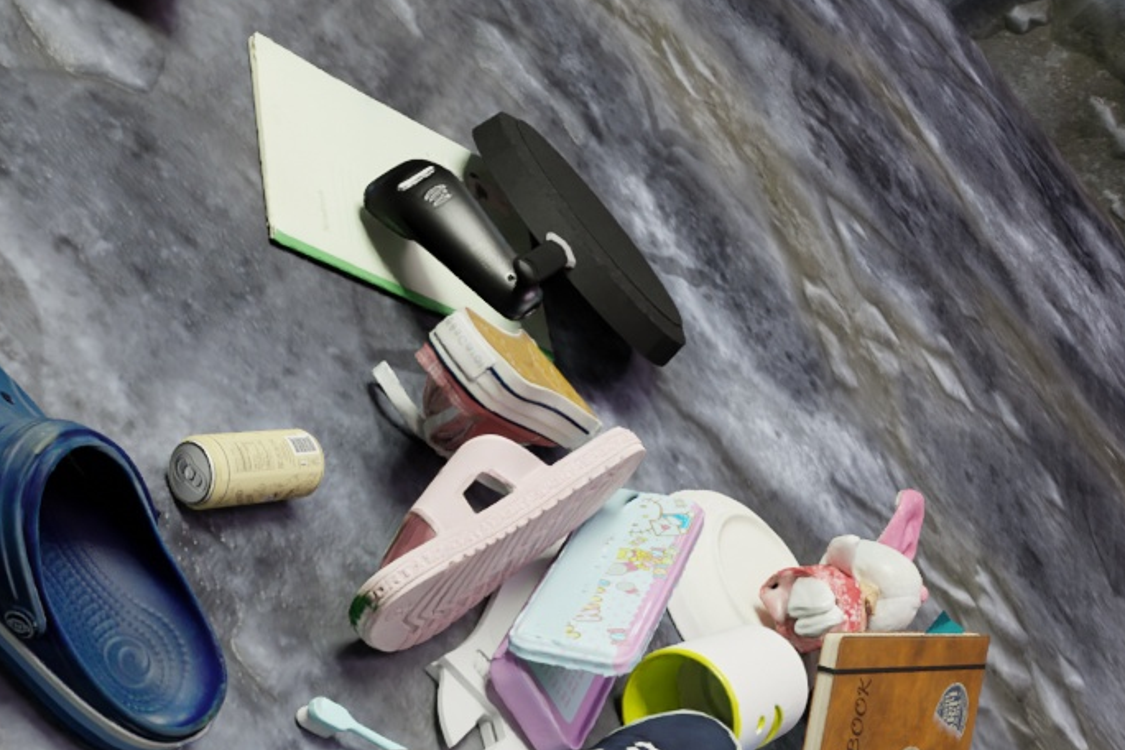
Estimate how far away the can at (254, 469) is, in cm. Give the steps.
Edge pixels: (166, 475), (324, 462)
Physical size parallel to the image plane: about 8.4 cm
Size in the image = sqrt((324 - 166)^2 + (475 - 462)^2) = 159 px
Focal length: about 1510 px
Depth = focal length * physical size / size in the image = 1510 * 8.4 / 159 = 79.8 cm
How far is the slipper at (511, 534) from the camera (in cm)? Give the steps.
Edge pixels: (356, 633), (629, 429)
Physical size parallel to the image plane: about 19.6 cm
Size in the image = sqrt((629 - 356)^2 + (633 - 429)^2) = 341 px
Depth = focal length * physical size / size in the image = 1510 * 19.6 / 341 = 86.8 cm
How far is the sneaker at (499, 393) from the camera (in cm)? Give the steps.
Edge pixels: (375, 400), (587, 401)
Physical size parallel to the image plane: about 13.3 cm
Size in the image = sqrt((587 - 375)^2 + (401 - 400)^2) = 212 px
Depth = focal length * physical size / size in the image = 1510 * 13.3 / 212 = 94.7 cm
